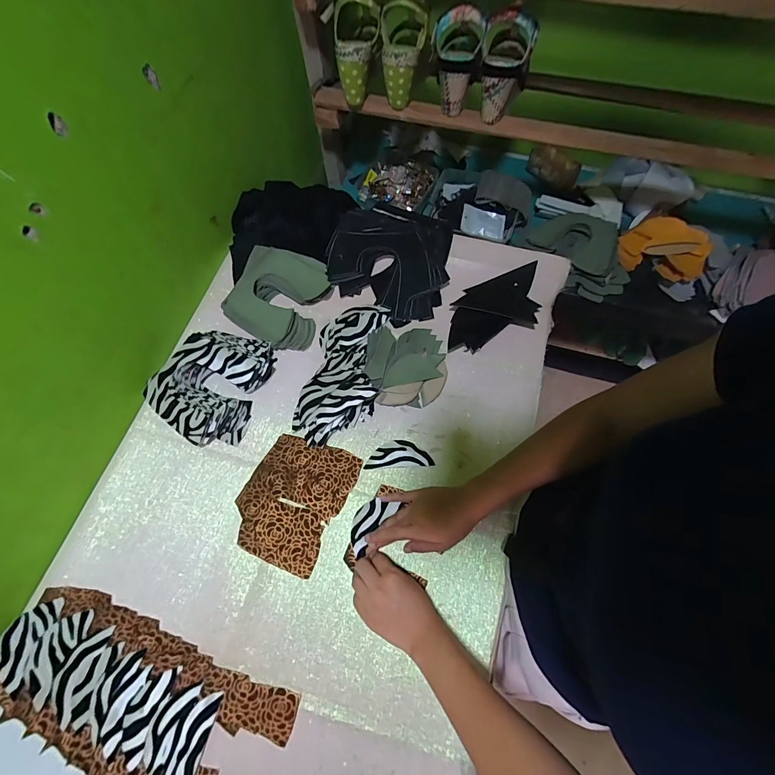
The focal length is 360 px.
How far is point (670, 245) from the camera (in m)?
0.77
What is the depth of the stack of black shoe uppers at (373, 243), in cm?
66.3
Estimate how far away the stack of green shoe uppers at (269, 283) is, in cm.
62.5
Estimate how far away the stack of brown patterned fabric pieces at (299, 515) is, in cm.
52.4
